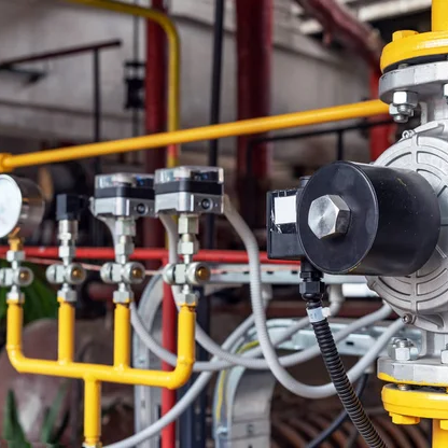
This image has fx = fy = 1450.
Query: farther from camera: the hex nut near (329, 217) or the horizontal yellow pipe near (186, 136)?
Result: The horizontal yellow pipe.
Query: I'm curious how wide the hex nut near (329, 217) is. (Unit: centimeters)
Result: Approximately 4.0 cm.
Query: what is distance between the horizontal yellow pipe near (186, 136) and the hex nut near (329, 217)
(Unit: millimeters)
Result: Approximately 549 mm.
